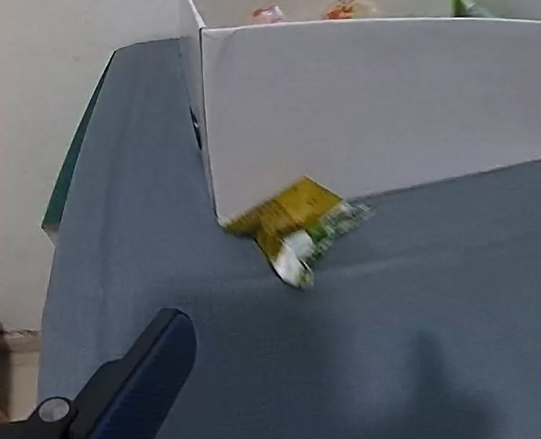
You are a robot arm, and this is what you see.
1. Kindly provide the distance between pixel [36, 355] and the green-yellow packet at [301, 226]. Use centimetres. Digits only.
83.0
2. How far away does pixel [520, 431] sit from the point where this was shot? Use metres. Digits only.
0.174
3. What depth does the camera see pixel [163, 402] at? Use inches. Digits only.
3.9
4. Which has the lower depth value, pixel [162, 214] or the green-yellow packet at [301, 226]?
green-yellow packet at [301, 226]
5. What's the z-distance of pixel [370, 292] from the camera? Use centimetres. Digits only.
23.5
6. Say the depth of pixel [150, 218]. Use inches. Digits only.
10.7
